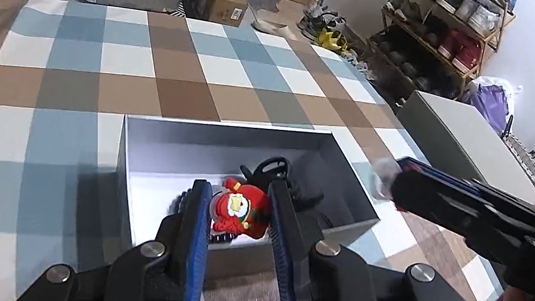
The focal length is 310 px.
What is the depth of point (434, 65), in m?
1.429
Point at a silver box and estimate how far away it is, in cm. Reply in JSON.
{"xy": [164, 155], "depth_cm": 23.5}
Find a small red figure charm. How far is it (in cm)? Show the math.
Position in the image: (240, 209)
Endpoints: (236, 234), (244, 184)
Span in the image = sqrt((244 - 236)**2 + (234 - 184)**2) = 51 px
True span ~ 1.9 cm
Depth = focal length * true span / span in the image = 310 * 1.9 / 51 = 11.5 cm
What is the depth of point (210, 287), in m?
0.195
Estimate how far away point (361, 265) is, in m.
0.070
